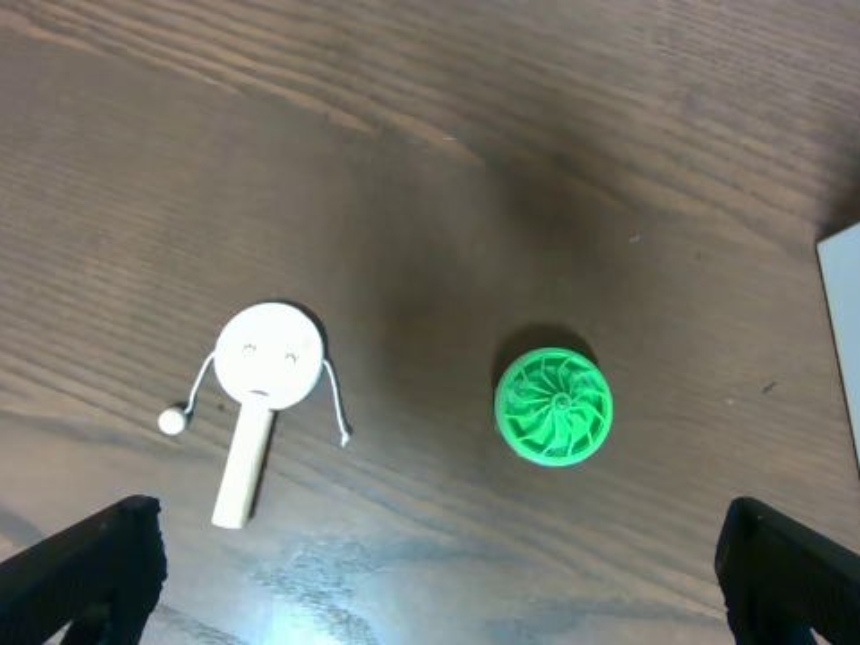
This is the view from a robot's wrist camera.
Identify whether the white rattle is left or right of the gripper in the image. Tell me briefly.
I'd say left.
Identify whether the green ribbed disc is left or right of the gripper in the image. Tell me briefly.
I'd say right.
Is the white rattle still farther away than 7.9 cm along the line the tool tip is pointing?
yes
